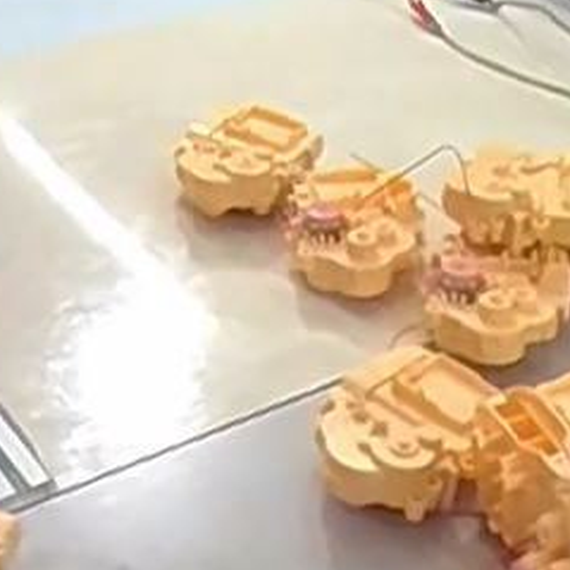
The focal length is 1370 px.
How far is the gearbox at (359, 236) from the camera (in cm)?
75.1
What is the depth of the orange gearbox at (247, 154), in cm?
80.9
